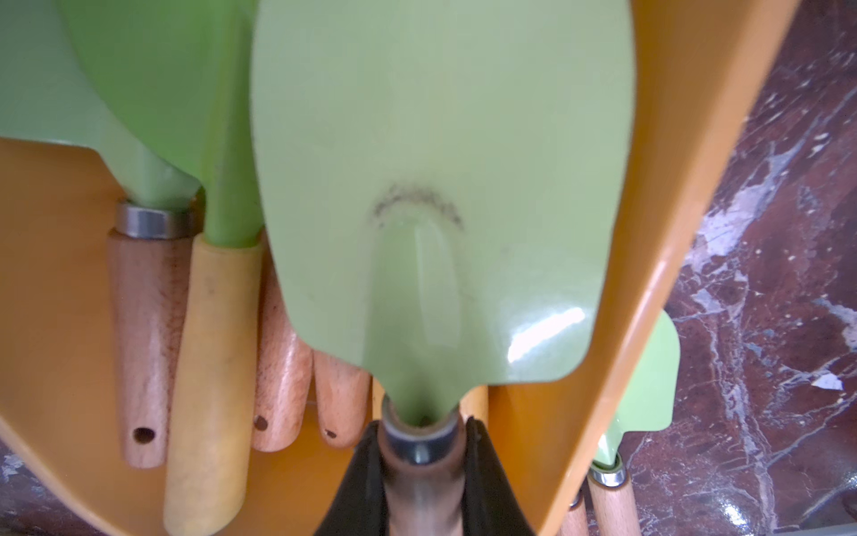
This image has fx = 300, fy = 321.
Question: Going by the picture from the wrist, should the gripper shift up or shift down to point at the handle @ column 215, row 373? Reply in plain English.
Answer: Nudge it up.

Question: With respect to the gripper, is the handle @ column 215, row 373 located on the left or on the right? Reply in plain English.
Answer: Pretty sure it's left.

